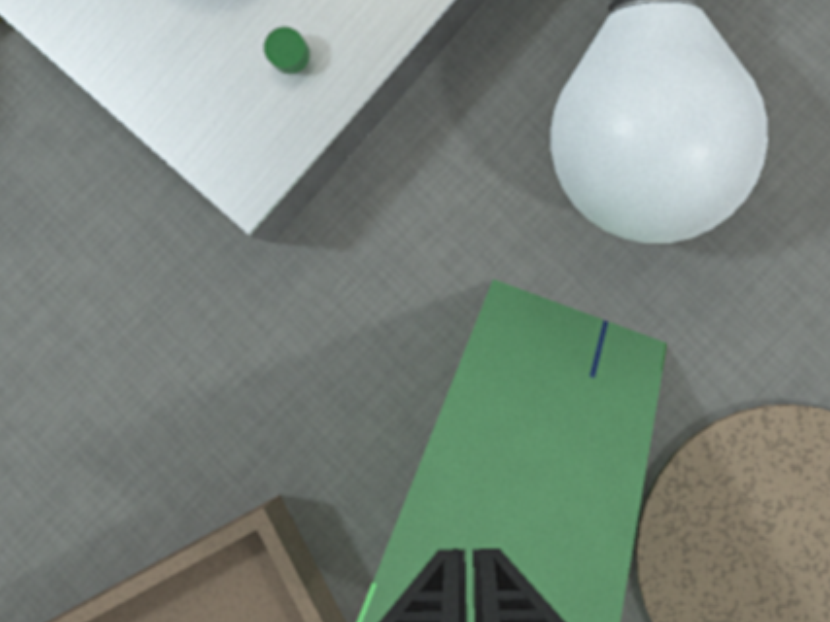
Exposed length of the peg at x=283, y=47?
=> 0.7 cm
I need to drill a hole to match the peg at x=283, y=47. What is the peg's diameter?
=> 1.2 cm
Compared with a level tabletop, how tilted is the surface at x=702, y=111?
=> 14 degrees
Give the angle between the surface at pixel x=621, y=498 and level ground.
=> 46 degrees
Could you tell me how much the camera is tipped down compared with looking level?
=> 85 degrees
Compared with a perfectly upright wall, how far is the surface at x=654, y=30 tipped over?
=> 57 degrees
